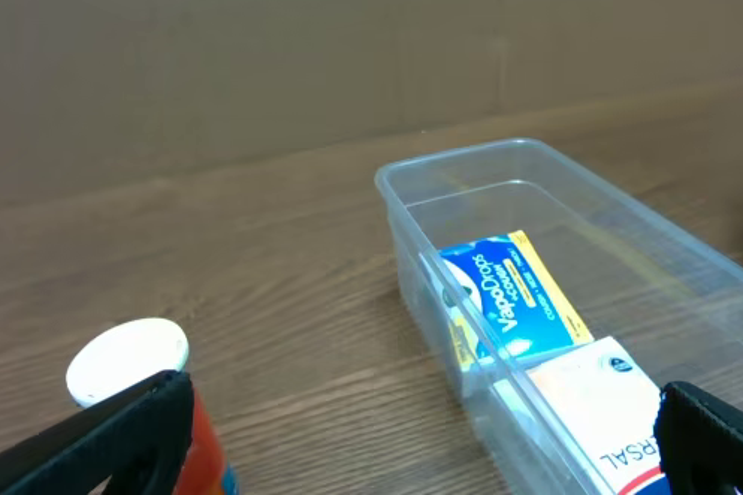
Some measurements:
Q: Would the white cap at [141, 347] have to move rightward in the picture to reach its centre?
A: yes
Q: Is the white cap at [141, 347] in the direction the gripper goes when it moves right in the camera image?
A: no
